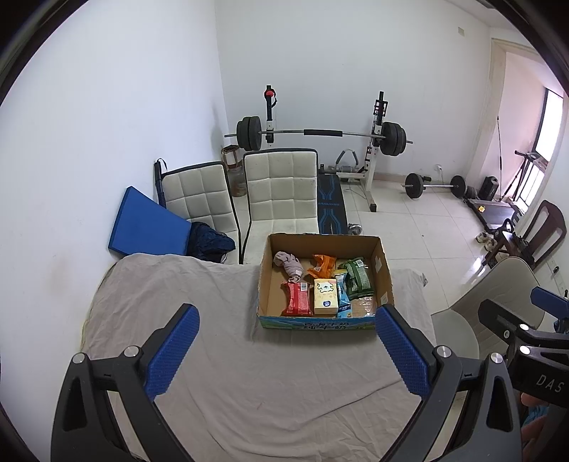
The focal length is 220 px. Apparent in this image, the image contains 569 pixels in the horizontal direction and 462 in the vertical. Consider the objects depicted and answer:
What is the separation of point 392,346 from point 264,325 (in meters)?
0.480

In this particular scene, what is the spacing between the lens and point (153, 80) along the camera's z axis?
73.3 cm

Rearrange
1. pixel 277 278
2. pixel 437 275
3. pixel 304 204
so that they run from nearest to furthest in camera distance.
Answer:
pixel 277 278, pixel 304 204, pixel 437 275

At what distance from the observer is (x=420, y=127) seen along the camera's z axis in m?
1.746

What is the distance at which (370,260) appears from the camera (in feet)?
2.179

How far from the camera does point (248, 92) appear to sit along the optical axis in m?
1.688

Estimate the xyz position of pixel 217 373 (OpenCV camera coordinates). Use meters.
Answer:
(-0.175, 0.333, 0.459)

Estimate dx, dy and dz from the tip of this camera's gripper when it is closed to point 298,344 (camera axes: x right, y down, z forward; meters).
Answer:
(0.033, 0.230, 0.387)

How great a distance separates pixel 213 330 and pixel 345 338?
35.5 cm

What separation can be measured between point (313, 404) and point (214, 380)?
249 millimetres

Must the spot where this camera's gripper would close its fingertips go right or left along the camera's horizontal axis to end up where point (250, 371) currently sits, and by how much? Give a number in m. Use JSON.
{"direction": "left", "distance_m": 0.088}

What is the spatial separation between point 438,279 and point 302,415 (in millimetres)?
1542

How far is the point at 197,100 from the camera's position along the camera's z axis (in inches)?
50.01

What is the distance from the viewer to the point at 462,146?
1787mm

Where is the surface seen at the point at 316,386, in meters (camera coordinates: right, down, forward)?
(0.073, 0.349, 0.438)

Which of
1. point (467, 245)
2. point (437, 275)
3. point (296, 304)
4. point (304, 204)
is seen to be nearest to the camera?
point (296, 304)

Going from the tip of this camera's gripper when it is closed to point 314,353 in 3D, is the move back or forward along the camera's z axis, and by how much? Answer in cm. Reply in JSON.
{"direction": "forward", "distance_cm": 37.0}

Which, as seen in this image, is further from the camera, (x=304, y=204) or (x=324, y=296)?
(x=304, y=204)

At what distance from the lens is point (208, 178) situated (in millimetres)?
1034

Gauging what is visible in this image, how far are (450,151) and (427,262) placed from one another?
59.36 inches

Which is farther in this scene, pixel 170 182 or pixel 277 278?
pixel 170 182

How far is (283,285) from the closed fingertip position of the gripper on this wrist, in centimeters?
49.6

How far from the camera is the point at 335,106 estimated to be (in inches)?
68.09

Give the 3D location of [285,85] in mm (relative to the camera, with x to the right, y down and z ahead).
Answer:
(-5, -1420, 1613)

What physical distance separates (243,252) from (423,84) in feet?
7.364

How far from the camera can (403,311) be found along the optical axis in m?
0.556

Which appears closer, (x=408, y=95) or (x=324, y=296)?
(x=324, y=296)
